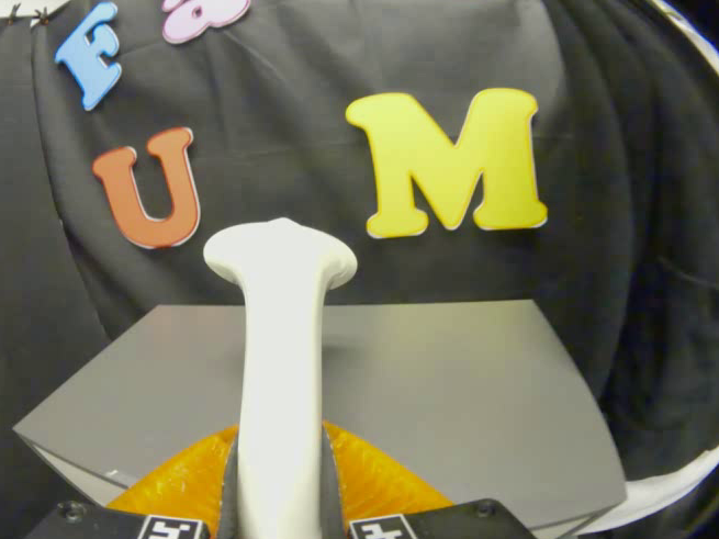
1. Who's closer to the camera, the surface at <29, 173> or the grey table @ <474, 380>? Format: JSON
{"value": "grey table @ <474, 380>"}
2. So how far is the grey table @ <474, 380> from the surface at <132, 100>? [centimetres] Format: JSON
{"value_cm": 86.9}
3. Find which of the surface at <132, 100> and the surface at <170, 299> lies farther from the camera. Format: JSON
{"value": "surface at <170, 299>"}
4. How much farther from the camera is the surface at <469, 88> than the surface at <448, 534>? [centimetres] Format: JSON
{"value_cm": 49.6}
